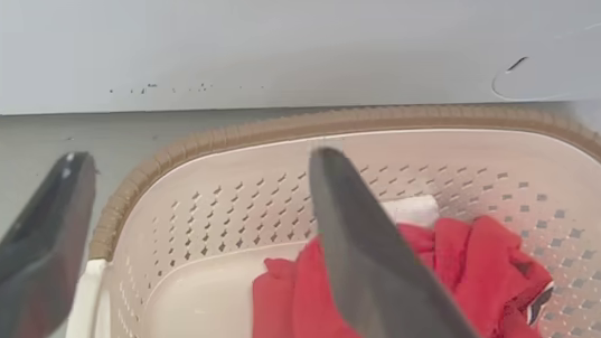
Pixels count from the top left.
Estimate how far from the lens the surface at (120,6) is. [mm] Depth: 301 mm.
Camera-to-surface at (534,177) range, in mm? It's 362 mm away.
Compared with the surface at (287,9), is the surface at (250,262) closer to the camera? No.
